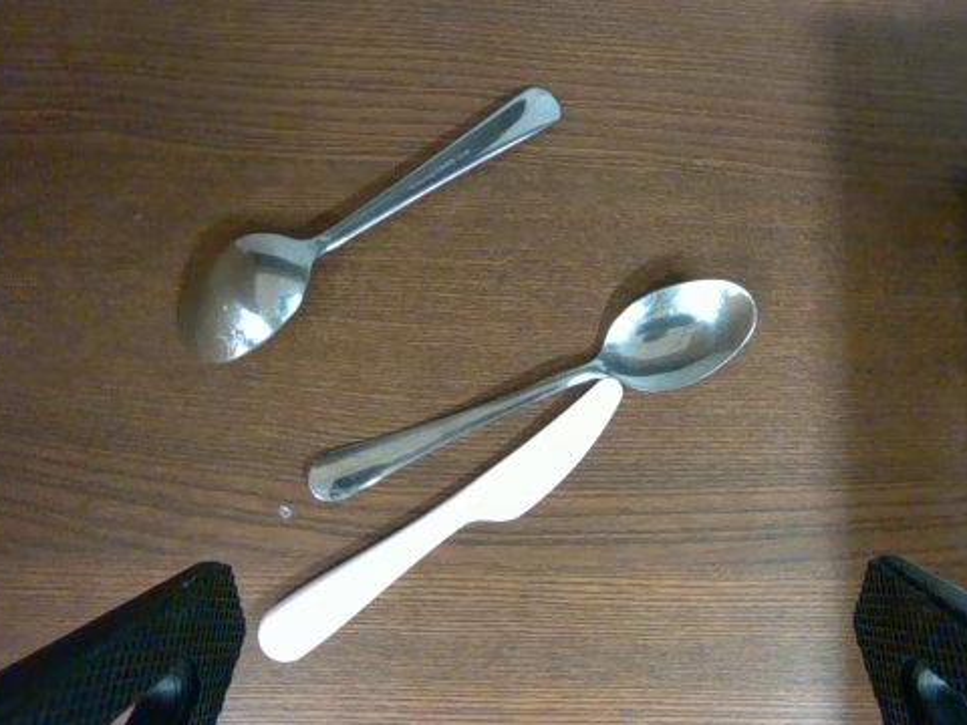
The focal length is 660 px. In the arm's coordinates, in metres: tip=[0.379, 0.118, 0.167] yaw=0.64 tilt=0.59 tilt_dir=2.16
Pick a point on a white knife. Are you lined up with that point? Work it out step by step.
White knife: pixel (313, 613)
Where the gripper would land: (536, 505)
Gap right in the image: about -0.089 m
Gap up in the image: about -0.042 m
Image right, in the arm's axes = (cos(yaw), sin(yaw)) = (cos(0.64), sin(0.64)) = (0.802, 0.597)
Image up, in the arm's axes = (-sin(yaw), cos(yaw)) = (-0.597, 0.802)
Move = gap right * image right + gap up * image up = -0.089 * (0.802, 0.597) + (-0.042) * (-0.597, 0.802) = (-0.046, -0.087) m
Target = tip + move = (0.379, 0.118) + (-0.046, -0.087) = (0.333, 0.031) m
Length of the move = sqrt((-0.046)^2 + (-0.087)^2) = 0.098 m
Lined up (within 0.02 m)? 0.098 >= 0.02, so no
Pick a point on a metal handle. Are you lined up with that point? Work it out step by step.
Metal handle: pixel (526, 113)
Where the gripper would land: (536, 505)
Gap right in the image: about -0.006 m
Gap up in the image: about 0.169 m
Image right, in the arm's axes = (cos(yaw), sin(yaw)) = (cos(0.64), sin(0.64)) = (0.802, 0.597)
Image up, in the arm's axes = (-sin(yaw), cos(yaw)) = (-0.597, 0.802)
Move = gap right * image right + gap up * image up = -0.006 * (0.802, 0.597) + 0.169 * (-0.597, 0.802) = (-0.106, 0.132) m
Target = tip + move = (0.379, 0.118) + (-0.106, 0.132) = (0.273, 0.250) m
Length of the move = sqrt((-0.106)^2 + 0.132^2) = 0.169 m
Lined up (within 0.02 m)? 0.169 >= 0.02, so no
